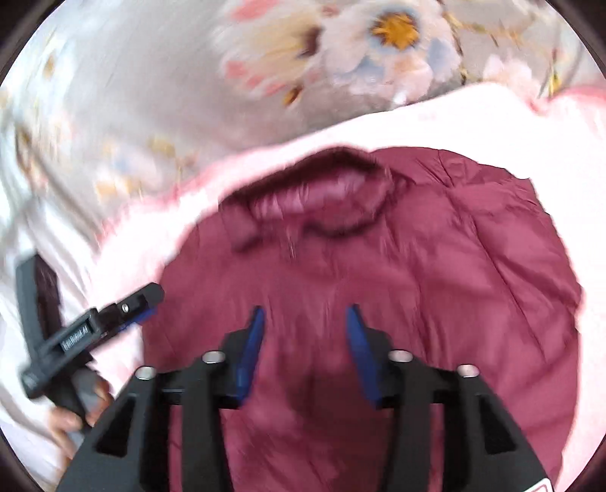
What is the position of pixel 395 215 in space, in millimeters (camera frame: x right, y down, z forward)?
(79, -34, 192)

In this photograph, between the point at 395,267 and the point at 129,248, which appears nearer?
the point at 395,267

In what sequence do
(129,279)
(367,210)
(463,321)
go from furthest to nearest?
(129,279) > (367,210) > (463,321)

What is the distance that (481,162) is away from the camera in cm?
19.5

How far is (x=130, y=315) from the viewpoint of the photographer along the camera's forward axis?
16.2cm

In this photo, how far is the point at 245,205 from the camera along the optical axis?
306 mm

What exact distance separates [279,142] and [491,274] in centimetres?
40.3

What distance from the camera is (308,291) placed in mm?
191

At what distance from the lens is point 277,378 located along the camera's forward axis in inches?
5.99

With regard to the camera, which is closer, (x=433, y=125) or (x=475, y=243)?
(x=475, y=243)

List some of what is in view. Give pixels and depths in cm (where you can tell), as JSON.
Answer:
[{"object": "pale grey sheet", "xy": [125, 98]}, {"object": "maroon jacket", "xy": [398, 273], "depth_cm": 16.1}]

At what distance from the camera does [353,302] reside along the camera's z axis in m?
0.16

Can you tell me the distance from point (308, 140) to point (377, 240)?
23.0cm

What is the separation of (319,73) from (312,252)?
0.27 meters

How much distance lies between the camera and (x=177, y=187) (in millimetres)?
494

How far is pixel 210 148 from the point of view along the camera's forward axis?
421 mm

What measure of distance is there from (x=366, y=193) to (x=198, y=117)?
1.143 ft

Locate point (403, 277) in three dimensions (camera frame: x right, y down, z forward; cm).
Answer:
(7.1, 1.7, 15.7)
